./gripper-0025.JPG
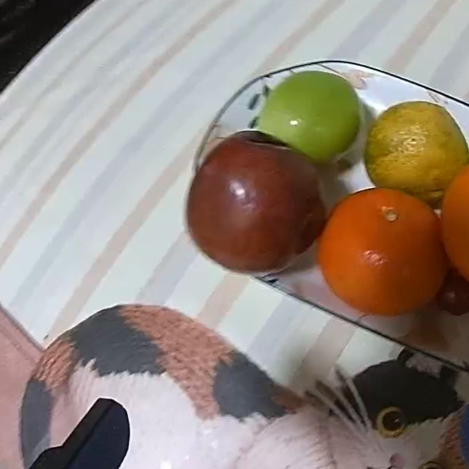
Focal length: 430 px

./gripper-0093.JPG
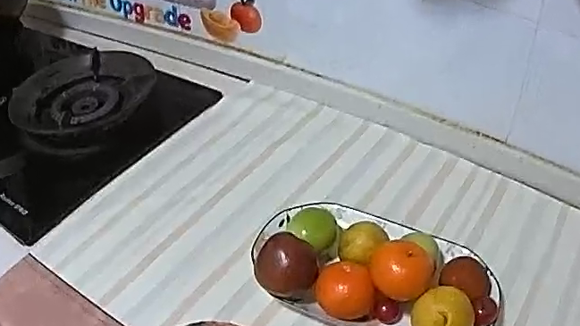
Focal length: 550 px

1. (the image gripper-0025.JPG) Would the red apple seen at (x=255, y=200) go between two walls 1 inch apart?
No
